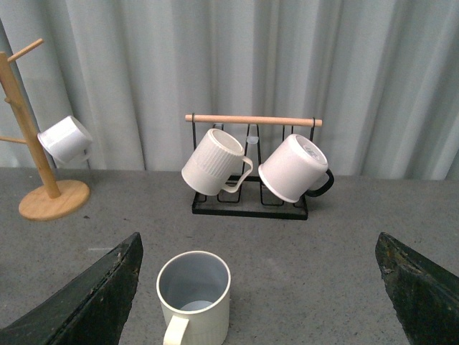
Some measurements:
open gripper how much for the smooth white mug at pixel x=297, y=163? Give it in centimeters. approx. 10.7 centimeters
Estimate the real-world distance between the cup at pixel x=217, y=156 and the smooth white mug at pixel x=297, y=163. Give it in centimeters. approx. 13.0 centimeters
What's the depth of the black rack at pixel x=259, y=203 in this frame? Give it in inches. approx. 23.0 inches
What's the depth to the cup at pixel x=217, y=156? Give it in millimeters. approx. 475 millimeters
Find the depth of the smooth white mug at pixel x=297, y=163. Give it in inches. approx. 18.0 inches
